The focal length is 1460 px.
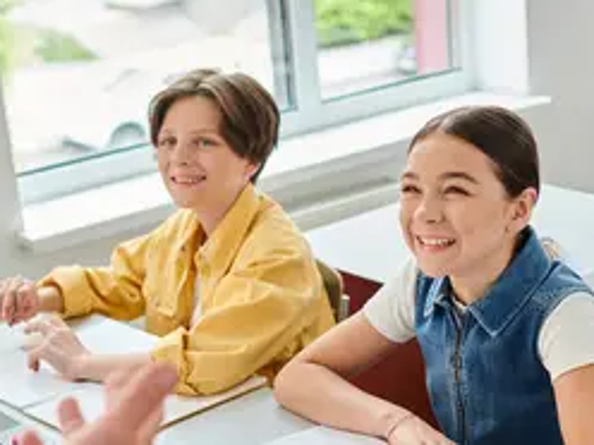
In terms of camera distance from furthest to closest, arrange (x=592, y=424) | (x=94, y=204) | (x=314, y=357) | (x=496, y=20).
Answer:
(x=496, y=20), (x=94, y=204), (x=314, y=357), (x=592, y=424)

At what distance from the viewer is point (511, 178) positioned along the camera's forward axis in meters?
1.91

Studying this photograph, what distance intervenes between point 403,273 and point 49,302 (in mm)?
686

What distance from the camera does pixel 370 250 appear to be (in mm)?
2786

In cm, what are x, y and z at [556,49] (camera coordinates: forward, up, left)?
(418, 50, -75)

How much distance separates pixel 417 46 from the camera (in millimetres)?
4190

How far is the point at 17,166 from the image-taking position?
3.40m

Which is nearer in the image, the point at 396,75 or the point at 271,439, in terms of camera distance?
the point at 271,439

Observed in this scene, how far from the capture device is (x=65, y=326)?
2.27m

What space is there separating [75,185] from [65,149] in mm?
99

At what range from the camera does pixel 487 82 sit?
4261 millimetres

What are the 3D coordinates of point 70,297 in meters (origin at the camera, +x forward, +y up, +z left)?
(2.47, -0.13, 0.38)

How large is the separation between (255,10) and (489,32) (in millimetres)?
761

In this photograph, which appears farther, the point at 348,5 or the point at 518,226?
the point at 348,5

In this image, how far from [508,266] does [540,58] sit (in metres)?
2.32

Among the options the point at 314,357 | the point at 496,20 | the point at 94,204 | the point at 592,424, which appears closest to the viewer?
the point at 592,424

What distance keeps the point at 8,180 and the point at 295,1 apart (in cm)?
102

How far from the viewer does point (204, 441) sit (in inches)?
77.5

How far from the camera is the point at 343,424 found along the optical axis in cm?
196

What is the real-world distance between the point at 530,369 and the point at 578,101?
8.22 ft

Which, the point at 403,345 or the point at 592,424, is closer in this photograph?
the point at 592,424

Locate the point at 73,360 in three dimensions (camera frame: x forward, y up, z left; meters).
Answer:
(2.17, -0.20, 0.33)

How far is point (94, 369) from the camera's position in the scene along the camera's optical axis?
215 cm
